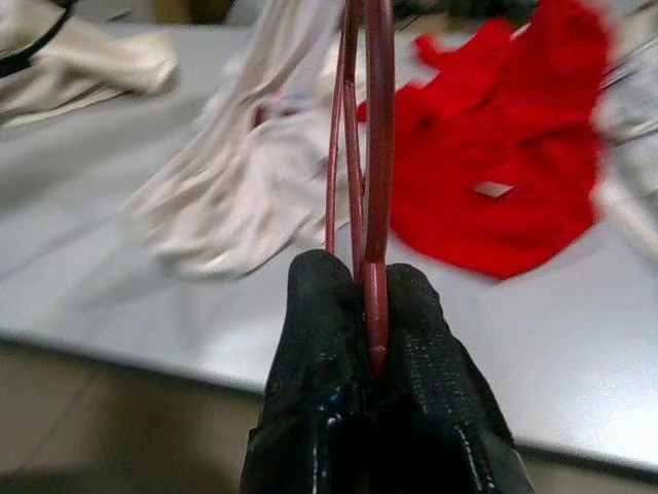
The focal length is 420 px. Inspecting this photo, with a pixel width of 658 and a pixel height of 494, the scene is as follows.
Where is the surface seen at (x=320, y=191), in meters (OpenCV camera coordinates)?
(-0.004, -0.036, 0.292)

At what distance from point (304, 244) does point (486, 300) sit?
0.117 metres

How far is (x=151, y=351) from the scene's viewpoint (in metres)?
0.223

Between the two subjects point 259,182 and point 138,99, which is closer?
point 259,182

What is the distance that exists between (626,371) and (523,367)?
51 mm

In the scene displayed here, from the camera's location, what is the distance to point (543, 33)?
39.3 centimetres

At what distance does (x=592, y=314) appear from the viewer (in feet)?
0.775

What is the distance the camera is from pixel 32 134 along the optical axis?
1.417 feet

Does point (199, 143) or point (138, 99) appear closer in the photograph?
point (199, 143)

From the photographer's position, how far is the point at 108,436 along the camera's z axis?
83.3 centimetres

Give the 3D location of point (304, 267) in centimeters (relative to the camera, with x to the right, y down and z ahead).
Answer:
(-0.4, 0.5, 8.5)

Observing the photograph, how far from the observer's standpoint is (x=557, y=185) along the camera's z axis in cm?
30.7

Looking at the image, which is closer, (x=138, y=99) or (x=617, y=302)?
(x=617, y=302)

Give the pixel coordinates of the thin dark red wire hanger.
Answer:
(362, 135)

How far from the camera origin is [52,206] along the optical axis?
1.067 feet

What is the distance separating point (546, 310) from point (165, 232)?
23.2cm

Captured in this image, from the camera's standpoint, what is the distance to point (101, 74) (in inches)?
19.55

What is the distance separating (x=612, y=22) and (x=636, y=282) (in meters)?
0.295
